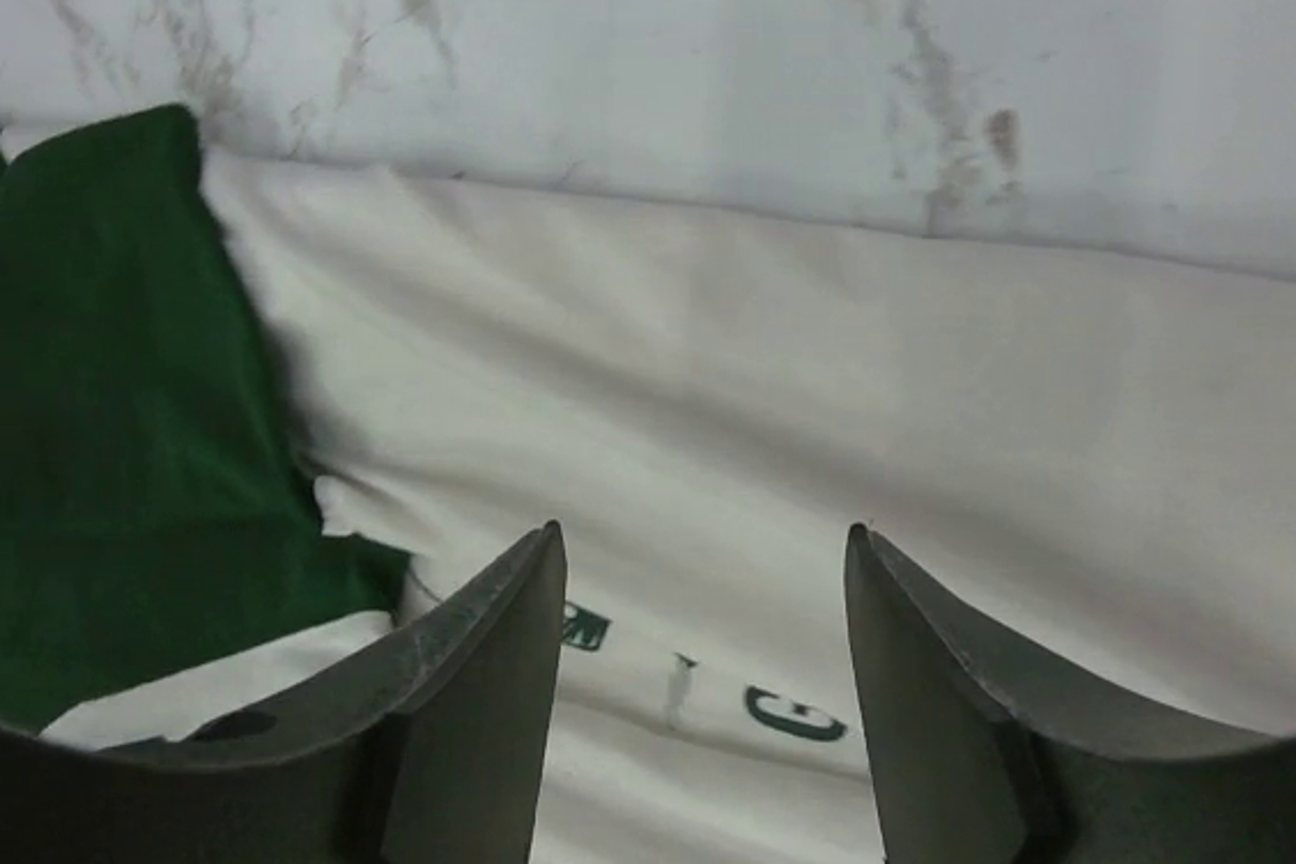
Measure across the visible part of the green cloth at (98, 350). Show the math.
Physical span ≈ 19.0 cm
Edges: (30, 150), (204, 661)
Span in the image = sqrt((204 - 30)^2 + (661 - 150)^2) = 540 px
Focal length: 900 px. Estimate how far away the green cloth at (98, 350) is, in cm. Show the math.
Distance = focal length * physical span / span in the image = 900 * 19.0 / 540 = 31.7 cm
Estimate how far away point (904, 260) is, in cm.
23.1
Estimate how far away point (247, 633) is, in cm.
32.4
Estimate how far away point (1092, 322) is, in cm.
21.5
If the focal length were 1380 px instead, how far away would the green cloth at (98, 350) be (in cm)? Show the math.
Distance = focal length * physical span / span in the image = 1380 * 19.0 / 540 = 48.6 cm
